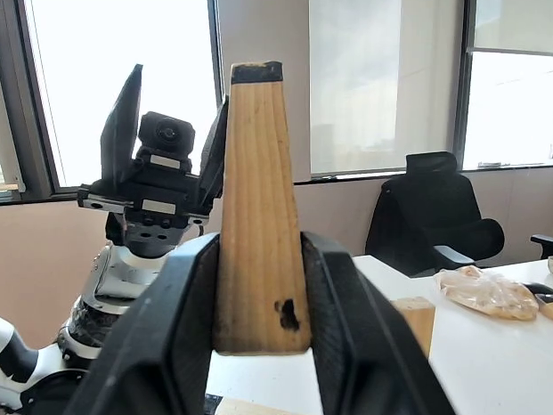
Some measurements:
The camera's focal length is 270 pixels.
[request] Estimate the distance between the camera and the spot at pixel (182,178). Use a full sentence.
[reply] The distance between the lens and the spot at pixel (182,178) is 0.21 m.
[request] Tell me how much more distant the spot at pixel (426,63) is than the spot at pixel (192,23). Use a full sentence.
[reply] With the spot at pixel (192,23) set to zero depth, the spot at pixel (426,63) sits at 0.32 m.
[request] How far does the spot at pixel (59,355) lie from the point of view of this shot? Tell me briefly.
[reply] The spot at pixel (59,355) sits 0.25 m from the camera.
